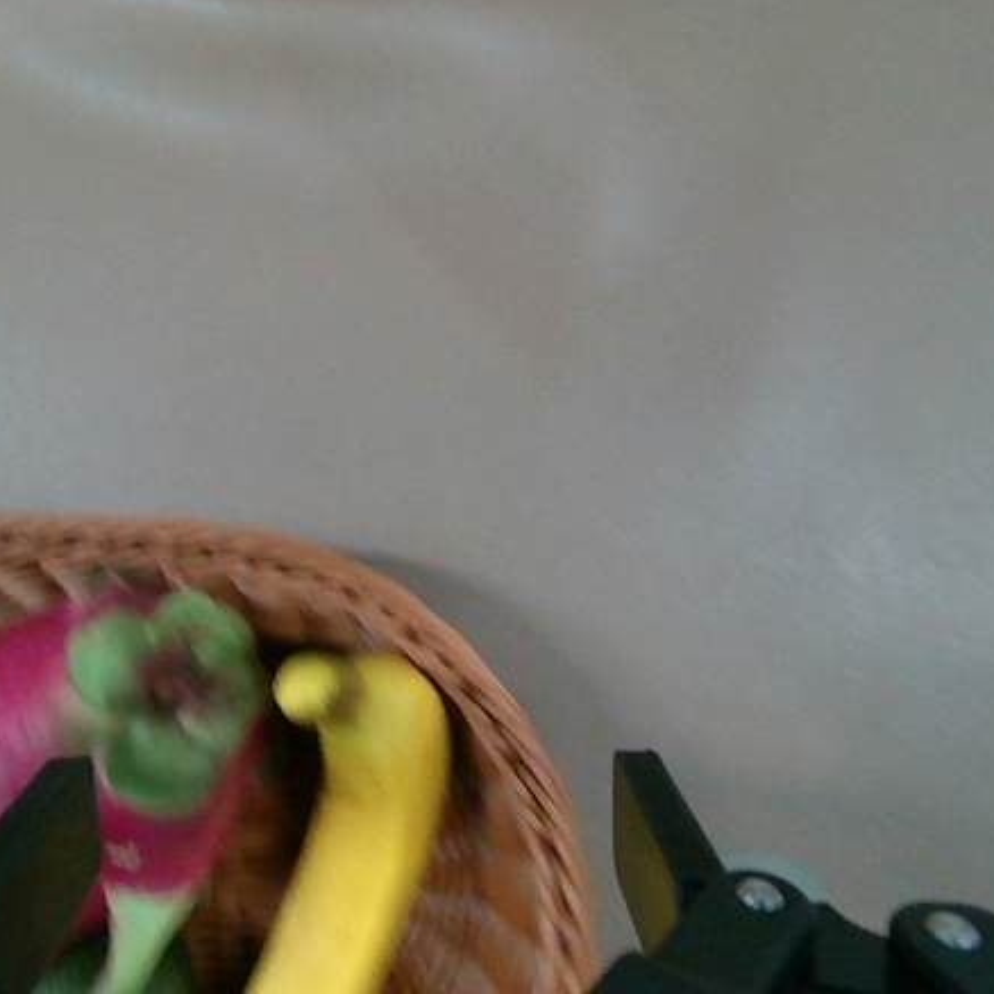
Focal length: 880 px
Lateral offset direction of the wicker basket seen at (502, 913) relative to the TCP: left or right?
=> Right, judging by the image.
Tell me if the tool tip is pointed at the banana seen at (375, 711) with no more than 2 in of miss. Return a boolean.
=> True
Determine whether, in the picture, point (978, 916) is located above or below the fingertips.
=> In the picture, point (978, 916) is below the fingertips.
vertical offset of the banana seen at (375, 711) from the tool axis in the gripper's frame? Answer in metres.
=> Go 0.03 m down.
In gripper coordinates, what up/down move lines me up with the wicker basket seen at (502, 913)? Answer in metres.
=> It's 0.10 m down.
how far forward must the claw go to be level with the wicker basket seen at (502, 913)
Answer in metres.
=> Around 0.10 m to go.
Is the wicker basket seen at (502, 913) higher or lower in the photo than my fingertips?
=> In the photo, the wicker basket seen at (502, 913) appears lower than the fingertips.
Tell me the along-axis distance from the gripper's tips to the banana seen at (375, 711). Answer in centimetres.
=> 10 cm in the pointing direction.
